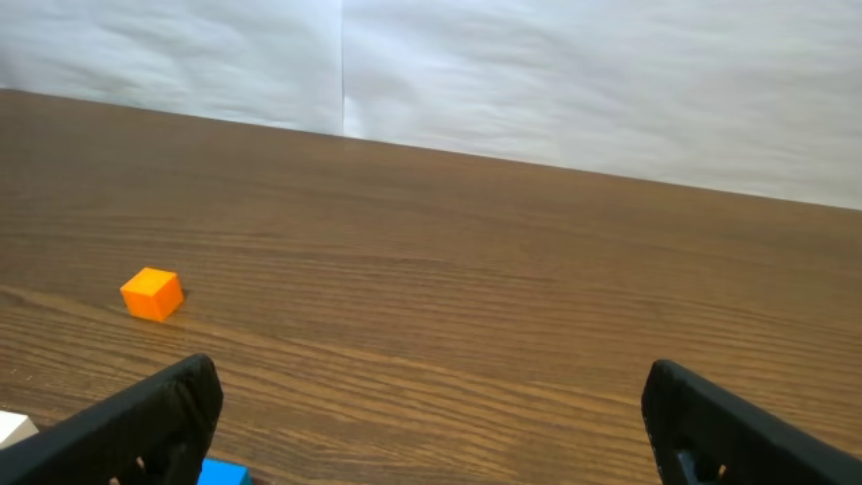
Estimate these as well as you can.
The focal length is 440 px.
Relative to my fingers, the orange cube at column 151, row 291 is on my left.
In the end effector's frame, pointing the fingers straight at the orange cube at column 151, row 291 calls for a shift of 0.205 meters to the left and 0.105 meters down.
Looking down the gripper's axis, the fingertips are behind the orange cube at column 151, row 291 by 0.187 meters.
